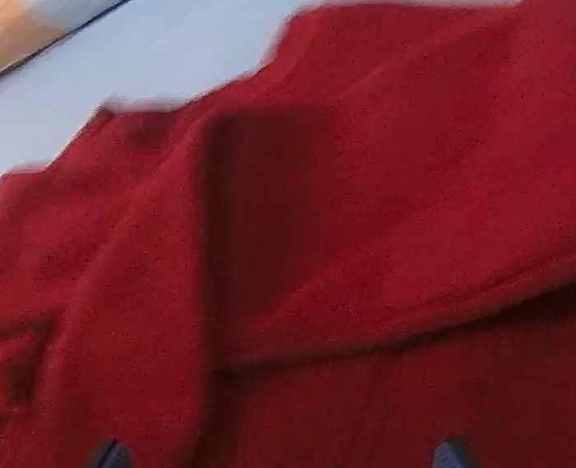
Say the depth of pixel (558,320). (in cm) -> Roughly 14.5 centimetres.
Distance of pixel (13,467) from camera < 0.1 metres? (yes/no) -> No.
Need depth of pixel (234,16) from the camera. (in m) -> It's 0.371 metres away.
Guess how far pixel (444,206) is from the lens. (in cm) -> The depth is 18.4 centimetres.
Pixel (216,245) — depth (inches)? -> Around 8.2 inches.
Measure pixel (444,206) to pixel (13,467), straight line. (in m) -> Roughly 0.239 metres in a straight line.
